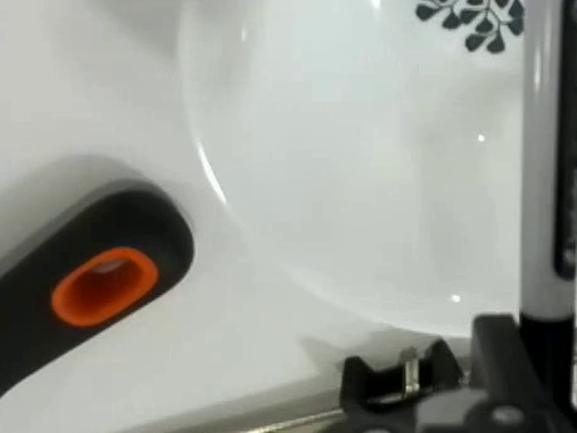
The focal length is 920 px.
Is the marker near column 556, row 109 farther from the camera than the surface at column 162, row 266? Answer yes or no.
no
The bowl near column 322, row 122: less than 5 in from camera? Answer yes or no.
no
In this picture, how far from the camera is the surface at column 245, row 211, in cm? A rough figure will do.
about 22 cm
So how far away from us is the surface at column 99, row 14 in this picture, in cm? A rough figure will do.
about 26 cm
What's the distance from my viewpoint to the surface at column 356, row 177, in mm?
about 257 mm
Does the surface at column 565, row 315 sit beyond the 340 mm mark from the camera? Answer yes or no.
no
